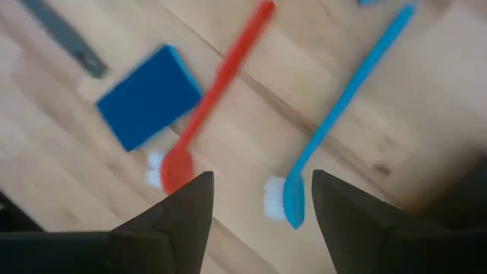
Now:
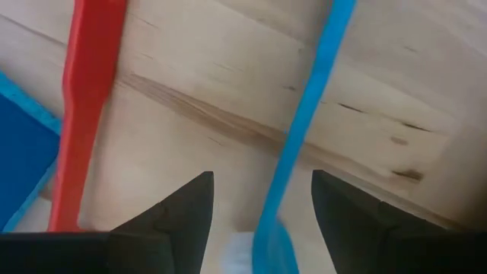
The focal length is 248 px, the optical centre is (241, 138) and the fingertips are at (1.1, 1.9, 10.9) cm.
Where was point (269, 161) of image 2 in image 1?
[304, 140]
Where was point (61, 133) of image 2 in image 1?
[202, 96]
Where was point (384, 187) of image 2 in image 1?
[367, 174]
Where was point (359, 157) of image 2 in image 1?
[356, 151]
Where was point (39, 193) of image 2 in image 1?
[171, 127]
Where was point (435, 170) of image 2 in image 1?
[398, 171]
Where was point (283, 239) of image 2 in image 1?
[300, 188]
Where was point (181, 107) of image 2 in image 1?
[269, 100]
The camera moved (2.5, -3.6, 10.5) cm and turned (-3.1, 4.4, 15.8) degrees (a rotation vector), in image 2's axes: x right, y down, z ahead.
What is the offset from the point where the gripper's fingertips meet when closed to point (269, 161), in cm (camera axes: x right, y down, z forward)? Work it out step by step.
Same point in image 1: (304, 140)
Lens distortion: small
Without the rotation = (304, 140) rotated by (3.1, -4.4, -15.8) degrees = (281, 112)
Parallax in y = 112 - 161 = -49 px
Pixels from centre = 112 - 138 = -26 px
Depth = (focal length * move down - pixels from centre * move ahead) / parallax = (248 * (-3.6) - (-26) * 10.5) / (-49) = (-892.8 - (-273)) / (-49) = -619.8 / (-49) = 12.6 cm
Right of the camera = (x - centre x) * depth / focal length = (269 - 241) * 12.6 / 248 = 1.4 cm
Down from the camera = (y - centre y) * depth / focal length = (161 - 138) * 12.6 / 248 = 1.2 cm
From the fingertips = (right, down, depth) - fingertips = (1.4, 1.2, 12.6) - (1.1, 1.9, 10.9) = (0.3, -0.7, 1.7) cm
Is that point where the fingertips would close? no
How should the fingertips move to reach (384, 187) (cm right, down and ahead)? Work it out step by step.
Same point in image 1: (367, 174)
Lens distortion: small
Without the rotation = (367, 174) rotated by (3.1, -4.4, -15.8) degrees = (347, 128)
Parallax in y = 128 - 187 = -59 px
Pixels from centre = 128 - 138 = -10 px
Depth = (focal length * move down - pixels from centre * move ahead) / parallax = (248 * (-3.6) - (-10) * 10.5) / (-59) = (-892.8 - (-105)) / (-59) = -787.8 / (-59) = 13.4 cm
Right of the camera = (x - centre x) * depth / focal length = (384 - 241) * 13.4 / 248 = 7.7 cm
Down from the camera = (y - centre y) * depth / focal length = (187 - 138) * 13.4 / 248 = 2.6 cm
From the fingertips = (right, down, depth) - fingertips = (7.7, 2.6, 13.4) - (1.1, 1.9, 10.9) = (6.6, 0.7, 2.5) cm
Is that point where the fingertips would close? no
